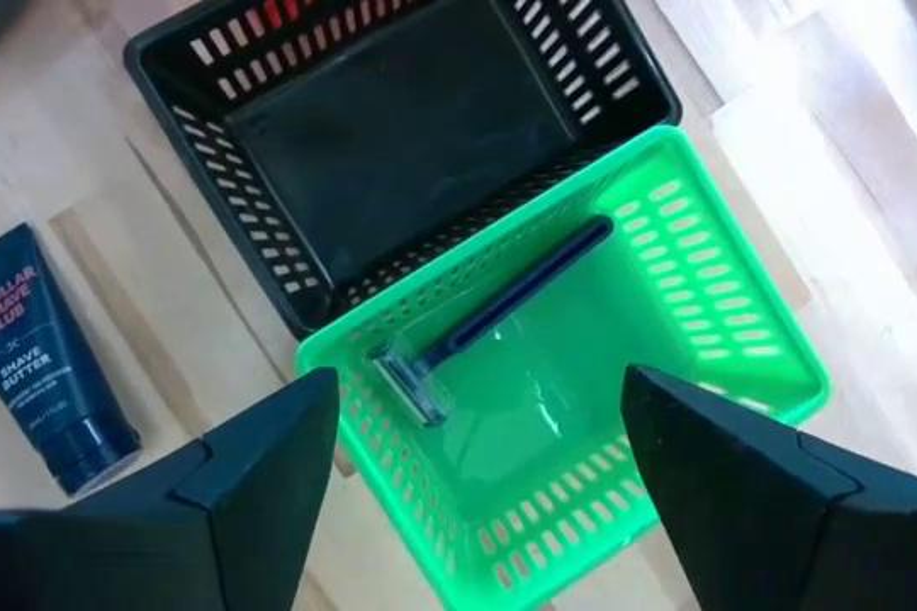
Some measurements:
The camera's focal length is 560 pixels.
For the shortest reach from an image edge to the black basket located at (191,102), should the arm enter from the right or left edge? left
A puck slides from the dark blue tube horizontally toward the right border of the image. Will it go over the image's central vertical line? yes
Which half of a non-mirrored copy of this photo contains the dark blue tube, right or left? left
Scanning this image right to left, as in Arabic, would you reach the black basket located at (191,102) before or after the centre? after
